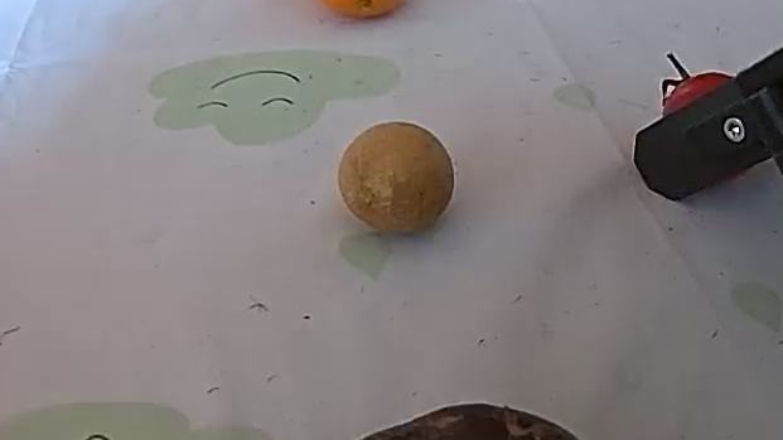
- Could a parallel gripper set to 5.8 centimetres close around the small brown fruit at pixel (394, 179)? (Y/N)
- Y.
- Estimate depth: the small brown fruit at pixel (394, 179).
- 15.5 centimetres.
